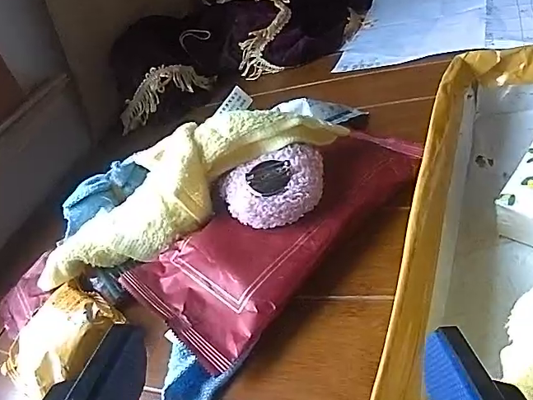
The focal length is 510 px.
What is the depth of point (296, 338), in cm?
23.3
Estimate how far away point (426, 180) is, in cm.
20.9
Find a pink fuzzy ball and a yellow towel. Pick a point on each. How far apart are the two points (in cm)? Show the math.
Pink fuzzy ball: pixel (269, 191), depth ≈ 25.5 cm
Yellow towel: pixel (169, 206), depth ≈ 27.6 cm
Gap in the image plane ≈ 5.7 cm
Depth gap = 27.6 - 25.5 = 2.1 cm
Total distance = sqrt(gap in the image plane^2 + depth gap^2) = sqrt(5.7^2 + 2.1^2) = 6.1 cm
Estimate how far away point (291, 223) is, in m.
0.264
